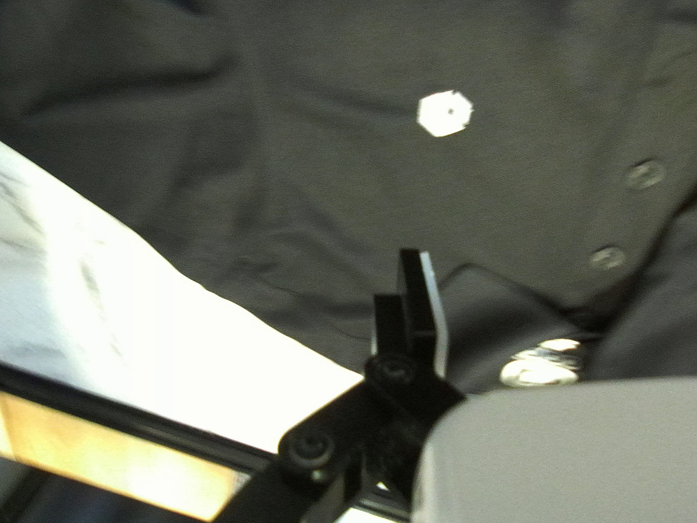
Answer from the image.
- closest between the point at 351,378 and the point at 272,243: the point at 272,243
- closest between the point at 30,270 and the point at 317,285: the point at 317,285
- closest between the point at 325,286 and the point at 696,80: the point at 696,80
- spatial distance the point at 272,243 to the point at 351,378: 11.9cm
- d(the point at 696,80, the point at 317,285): 22.0cm
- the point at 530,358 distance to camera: 32.0cm
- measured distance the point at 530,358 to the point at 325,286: 13.4cm
